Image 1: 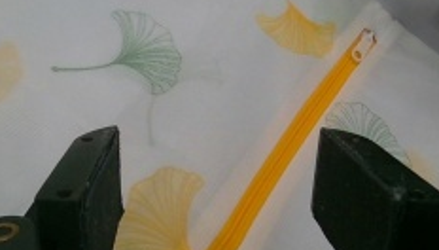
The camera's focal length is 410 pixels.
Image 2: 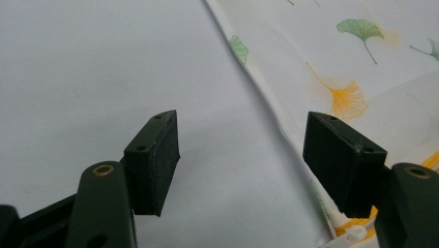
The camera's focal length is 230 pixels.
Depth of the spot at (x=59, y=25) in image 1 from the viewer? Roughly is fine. 190 millimeters
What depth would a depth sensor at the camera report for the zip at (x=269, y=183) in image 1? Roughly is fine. 196 millimeters
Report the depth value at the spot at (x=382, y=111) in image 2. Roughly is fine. 199 millimeters
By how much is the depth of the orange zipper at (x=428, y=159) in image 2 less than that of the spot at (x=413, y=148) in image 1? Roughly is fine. 57 millimeters
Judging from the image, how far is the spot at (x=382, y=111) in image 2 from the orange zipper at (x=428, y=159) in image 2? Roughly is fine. 52 millimeters
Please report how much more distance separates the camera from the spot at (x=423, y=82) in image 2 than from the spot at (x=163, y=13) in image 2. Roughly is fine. 48 millimeters
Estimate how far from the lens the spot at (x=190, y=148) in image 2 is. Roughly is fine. 144 millimeters
